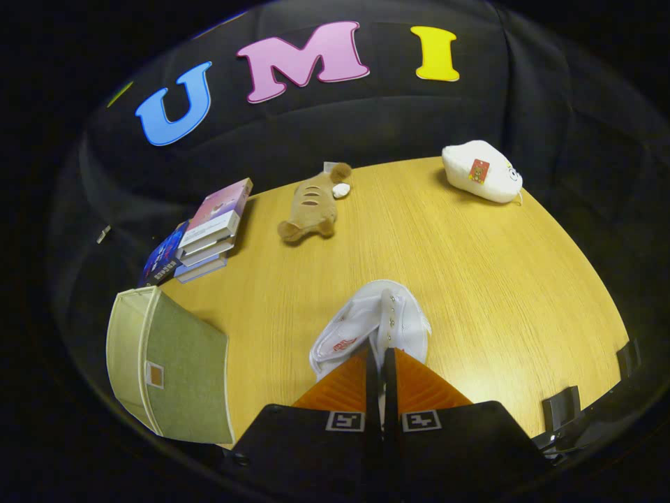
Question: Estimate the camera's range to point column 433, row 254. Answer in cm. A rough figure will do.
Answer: approximately 35 centimetres

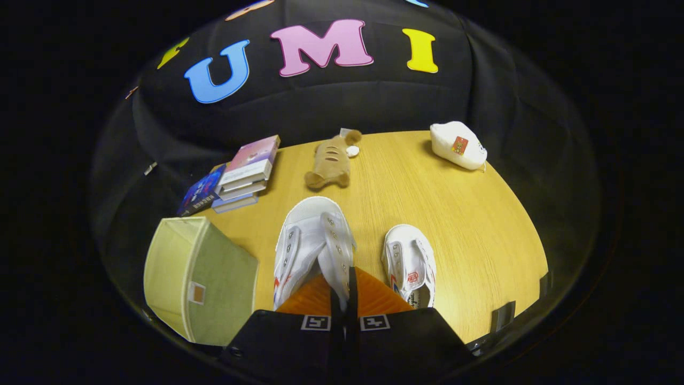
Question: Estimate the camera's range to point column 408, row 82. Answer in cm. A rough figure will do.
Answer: approximately 53 centimetres

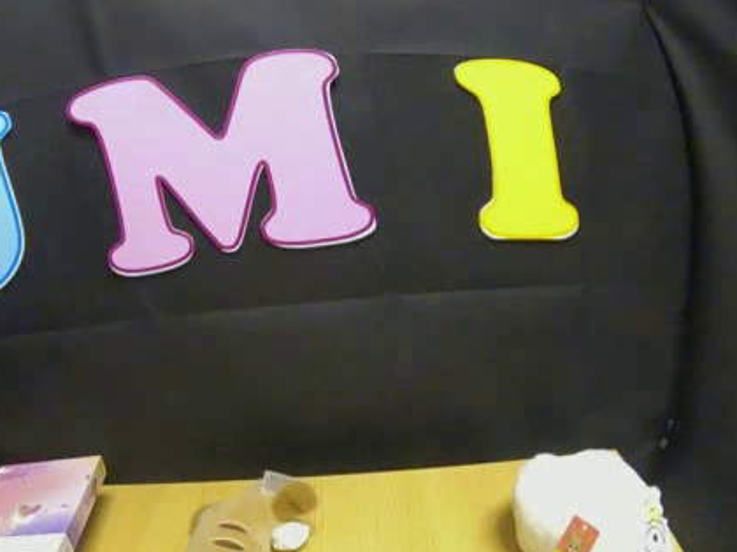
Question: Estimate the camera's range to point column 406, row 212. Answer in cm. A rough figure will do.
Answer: approximately 77 centimetres

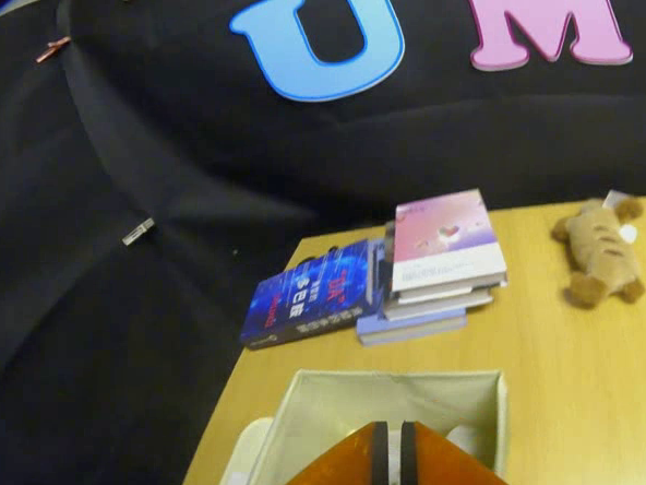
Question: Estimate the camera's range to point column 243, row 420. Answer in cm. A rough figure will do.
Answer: approximately 45 centimetres

